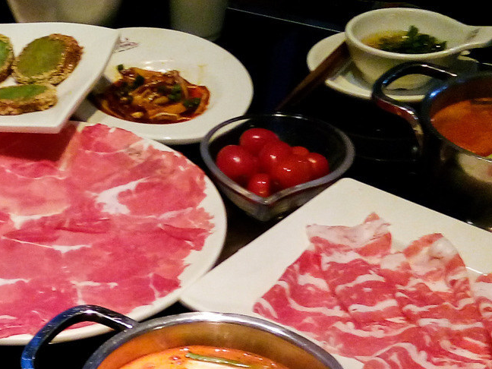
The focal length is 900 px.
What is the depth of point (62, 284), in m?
0.663
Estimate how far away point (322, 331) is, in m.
0.628
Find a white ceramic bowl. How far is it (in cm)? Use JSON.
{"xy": [402, 22], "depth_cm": 94.1}
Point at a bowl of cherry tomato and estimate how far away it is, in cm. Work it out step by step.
Location: (275, 160)
Endpoints: (204, 163), (354, 156)
Span in pixels = √((354 − 204)² + (163 − 156)²) = 150 px
Real span ≈ 12.9 cm
Distance from the camera = focal length × real span / span in pixels = 900 × 12.9 / 150 = 77.4 cm
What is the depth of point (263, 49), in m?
1.022
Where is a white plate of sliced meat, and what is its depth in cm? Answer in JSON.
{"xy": [25, 229], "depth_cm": 72.5}
